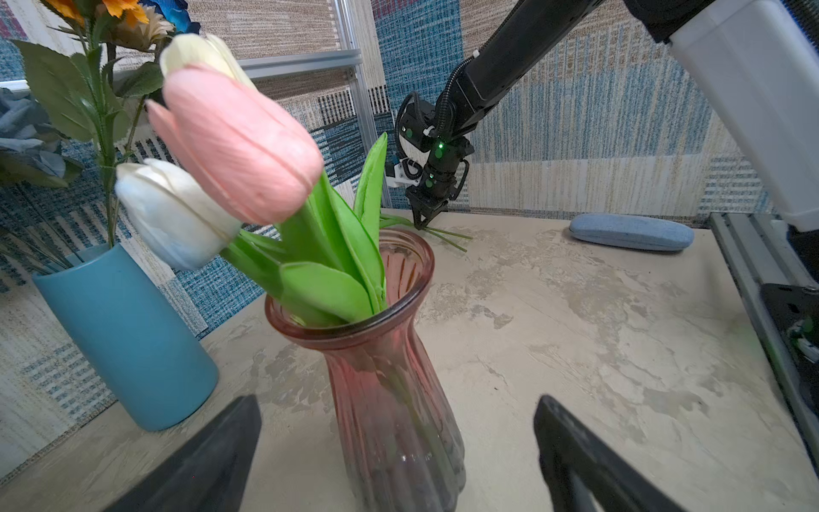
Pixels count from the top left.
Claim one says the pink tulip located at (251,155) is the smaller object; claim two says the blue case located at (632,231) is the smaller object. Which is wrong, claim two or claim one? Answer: claim two
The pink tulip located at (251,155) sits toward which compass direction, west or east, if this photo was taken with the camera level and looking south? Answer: east
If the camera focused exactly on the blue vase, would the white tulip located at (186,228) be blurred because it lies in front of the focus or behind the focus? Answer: in front of the focus
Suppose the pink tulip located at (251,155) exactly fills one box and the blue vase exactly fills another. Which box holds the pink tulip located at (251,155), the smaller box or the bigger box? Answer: the smaller box
